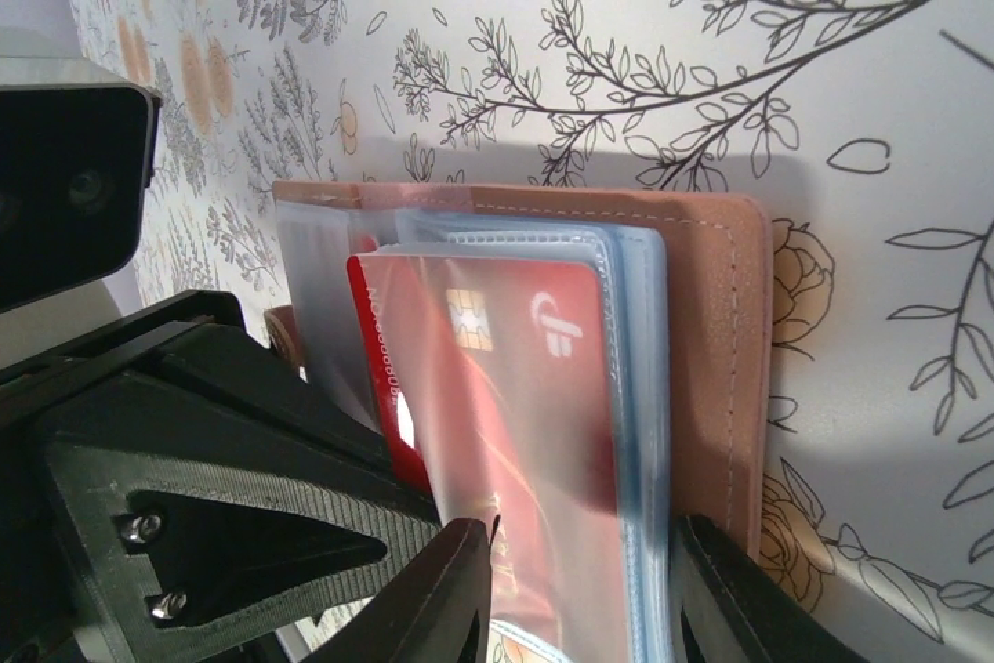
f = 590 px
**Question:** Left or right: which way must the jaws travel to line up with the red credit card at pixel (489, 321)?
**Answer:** left

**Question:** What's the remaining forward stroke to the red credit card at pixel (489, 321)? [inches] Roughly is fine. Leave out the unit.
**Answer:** 1

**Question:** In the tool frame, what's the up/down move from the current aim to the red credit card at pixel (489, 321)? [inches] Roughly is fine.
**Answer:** 1 up

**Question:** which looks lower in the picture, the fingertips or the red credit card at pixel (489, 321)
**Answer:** the fingertips

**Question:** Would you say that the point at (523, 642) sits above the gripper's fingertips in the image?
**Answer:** no

